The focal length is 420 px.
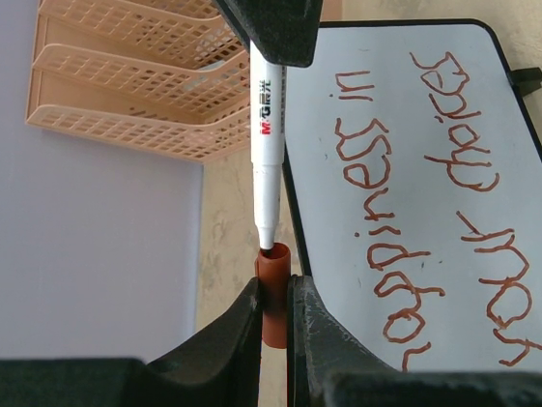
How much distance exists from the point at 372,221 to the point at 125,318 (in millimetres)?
507

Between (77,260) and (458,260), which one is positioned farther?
(77,260)

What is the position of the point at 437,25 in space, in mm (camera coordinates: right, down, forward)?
(143, -153, 349)

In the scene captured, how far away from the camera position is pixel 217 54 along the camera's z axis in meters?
0.697

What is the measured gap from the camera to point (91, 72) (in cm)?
59.9

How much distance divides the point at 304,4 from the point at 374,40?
0.257 m

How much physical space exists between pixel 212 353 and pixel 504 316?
25.3 cm

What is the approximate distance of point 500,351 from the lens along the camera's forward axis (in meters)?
0.255

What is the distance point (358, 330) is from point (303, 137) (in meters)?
0.137

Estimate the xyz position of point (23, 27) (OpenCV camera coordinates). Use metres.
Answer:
(-0.342, -0.244, 0.612)

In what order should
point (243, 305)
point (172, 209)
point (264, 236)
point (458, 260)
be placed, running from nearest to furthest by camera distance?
point (243, 305) < point (264, 236) < point (458, 260) < point (172, 209)

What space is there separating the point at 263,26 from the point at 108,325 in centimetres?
63.2

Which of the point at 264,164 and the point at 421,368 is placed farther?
the point at 421,368

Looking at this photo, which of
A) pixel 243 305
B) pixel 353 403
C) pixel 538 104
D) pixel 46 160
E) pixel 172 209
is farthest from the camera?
pixel 172 209

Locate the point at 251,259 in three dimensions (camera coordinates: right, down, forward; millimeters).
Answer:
(-27, 83, 616)

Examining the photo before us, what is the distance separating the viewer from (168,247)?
0.717 m

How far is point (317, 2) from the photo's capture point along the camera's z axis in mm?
106

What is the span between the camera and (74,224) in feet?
2.054

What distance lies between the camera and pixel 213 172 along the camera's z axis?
726 mm

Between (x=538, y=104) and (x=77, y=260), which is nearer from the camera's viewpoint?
(x=538, y=104)

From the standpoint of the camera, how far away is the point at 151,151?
688 millimetres

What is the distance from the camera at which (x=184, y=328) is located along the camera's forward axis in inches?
28.35

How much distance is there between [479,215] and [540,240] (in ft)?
0.162
